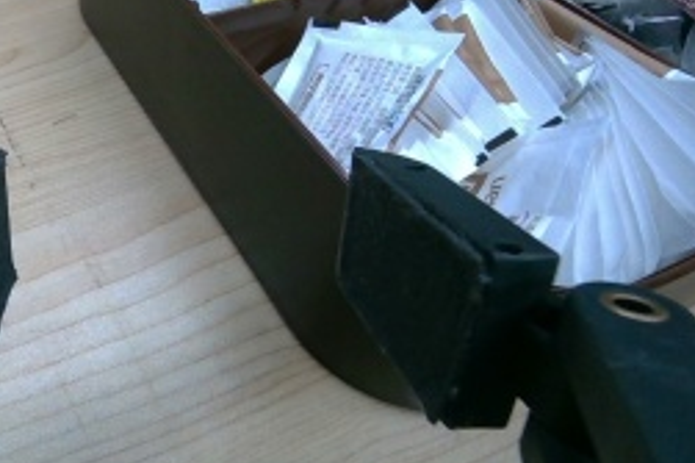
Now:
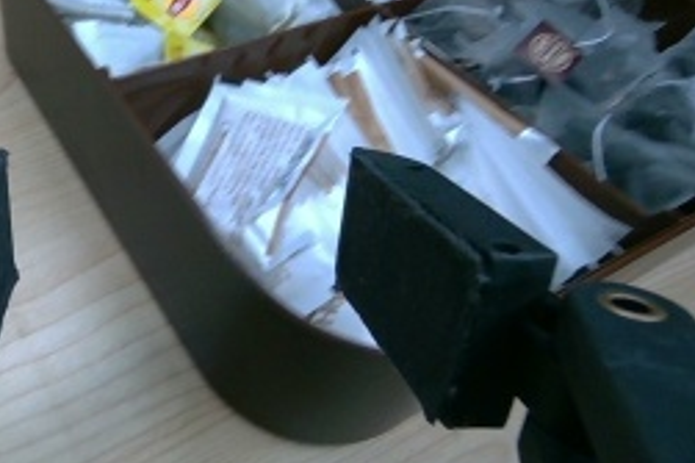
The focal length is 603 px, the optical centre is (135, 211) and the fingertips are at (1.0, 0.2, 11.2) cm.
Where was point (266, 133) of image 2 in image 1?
[368, 74]
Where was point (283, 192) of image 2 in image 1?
[390, 133]
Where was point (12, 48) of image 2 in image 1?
[86, 7]
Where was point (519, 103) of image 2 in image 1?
[661, 45]
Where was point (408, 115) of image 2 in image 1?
[528, 56]
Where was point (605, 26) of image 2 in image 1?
out of view
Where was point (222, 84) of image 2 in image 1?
[316, 28]
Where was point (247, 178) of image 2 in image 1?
[348, 120]
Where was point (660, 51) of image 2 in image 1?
out of view
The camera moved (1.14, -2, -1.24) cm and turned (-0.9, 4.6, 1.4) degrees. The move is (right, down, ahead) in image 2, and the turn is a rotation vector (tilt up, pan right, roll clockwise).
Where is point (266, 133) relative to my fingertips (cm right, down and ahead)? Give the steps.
Same point in image 1: (368, 74)
Lens distortion: small
Without the rotation = (368, 74) rotated by (0.9, -4.6, -1.4) degrees = (311, 63)
Shift in y = 63 − 133 = -70 px
Pixels from centre = 63 − 211 = -148 px
Depth = (focal length × move down − pixels from centre × move ahead) / shift = (603 × (-2) − (-148) × (-1.24)) / (-70) = (-1206 − 183.52) / (-70) = -1389.52 / (-70) = 19.9 cm
Right of the camera = (x − centre x) × depth / focal length = (266 − 135) × 19.9 / 603 = 4.3 cm
Down from the camera = (y − centre y) × depth / focal length = (133 − 211) × 19.9 / 603 = -2.6 cm
From the fingertips = (right, down, depth) − fingertips = (4.3, -2.6, 19.9) − (1.0, 0.2, 11.2) = (3.3, -2.8, 8.7) cm
Is that point where the fingertips would close? no
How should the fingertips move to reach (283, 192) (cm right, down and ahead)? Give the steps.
Same point in image 1: (390, 133)
Lens distortion: small
Without the rotation = (390, 133) rotated by (0.9, -4.6, -1.4) degrees = (333, 120)
Shift in y = 120 − 192 = -72 px
Pixels from centre = 120 − 211 = -91 px
Depth = (focal length × move down − pixels from centre × move ahead) / shift = (603 × (-2) − (-91) × (-1.24)) / (-72) = (-1206 − 112.84) / (-72) = -1318.84 / (-72) = 18.3 cm
Right of the camera = (x − centre x) × depth / focal length = (283 − 135) × 18.3 / 603 = 4.5 cm
Down from the camera = (y − centre y) × depth / focal length = (192 − 211) × 18.3 / 603 = -0.6 cm
From the fingertips = (right, down, depth) − fingertips = (4.5, -0.6, 18.3) − (1.0, 0.2, 11.2) = (3.5, -0.8, 7.1) cm
Is that point where the fingertips would close? no
